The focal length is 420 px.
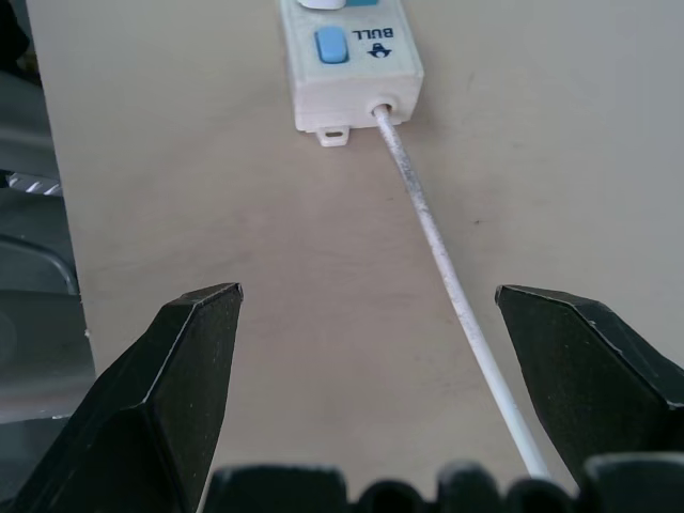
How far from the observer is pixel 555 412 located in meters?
0.080

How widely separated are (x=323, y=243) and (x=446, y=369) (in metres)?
0.078

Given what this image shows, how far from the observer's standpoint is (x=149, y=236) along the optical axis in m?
0.187

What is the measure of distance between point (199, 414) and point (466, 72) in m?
0.242

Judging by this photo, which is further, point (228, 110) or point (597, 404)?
point (228, 110)

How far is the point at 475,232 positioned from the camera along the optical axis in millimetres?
208

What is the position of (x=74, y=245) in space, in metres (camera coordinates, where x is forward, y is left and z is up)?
(0.179, 0.112, 0.005)

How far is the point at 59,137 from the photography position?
19.6 cm

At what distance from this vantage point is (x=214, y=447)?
7.9cm

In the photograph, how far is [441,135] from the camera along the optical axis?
0.227 meters

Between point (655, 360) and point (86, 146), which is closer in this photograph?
point (655, 360)

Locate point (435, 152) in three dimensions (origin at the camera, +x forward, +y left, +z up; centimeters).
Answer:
(22.2, -5.2, 5.5)

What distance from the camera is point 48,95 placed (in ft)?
0.675

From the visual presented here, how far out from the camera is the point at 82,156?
0.195 meters

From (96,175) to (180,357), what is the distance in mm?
163

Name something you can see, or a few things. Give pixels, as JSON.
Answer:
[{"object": "cord", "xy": [450, 279]}]

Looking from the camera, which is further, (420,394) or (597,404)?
(420,394)

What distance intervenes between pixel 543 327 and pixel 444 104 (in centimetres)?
18.2
